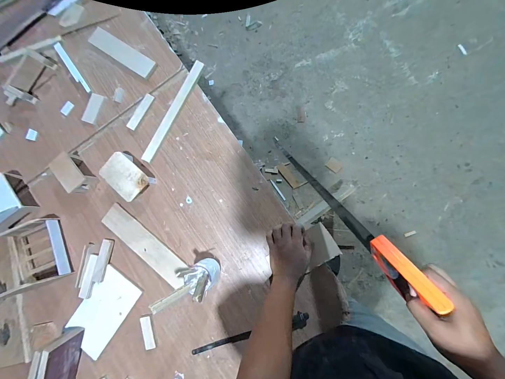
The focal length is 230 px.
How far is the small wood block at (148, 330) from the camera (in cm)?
58.2
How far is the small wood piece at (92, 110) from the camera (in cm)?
68.0
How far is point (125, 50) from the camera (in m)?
0.678
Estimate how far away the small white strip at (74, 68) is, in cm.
68.4
